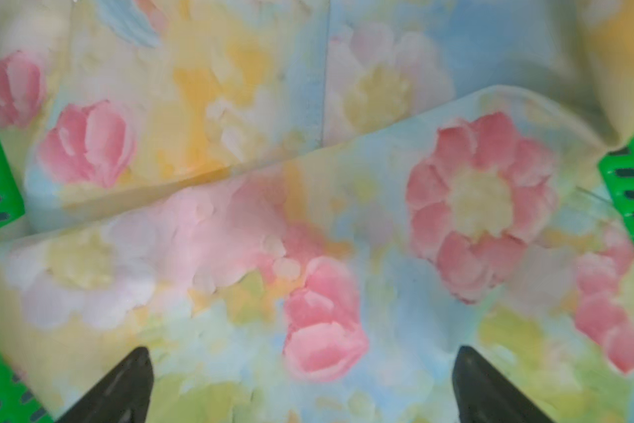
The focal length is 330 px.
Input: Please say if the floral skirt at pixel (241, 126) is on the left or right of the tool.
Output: Left.
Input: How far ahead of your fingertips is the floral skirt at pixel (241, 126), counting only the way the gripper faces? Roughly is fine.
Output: 7 centimetres.
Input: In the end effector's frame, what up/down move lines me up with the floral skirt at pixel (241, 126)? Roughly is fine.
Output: Up 5 centimetres.
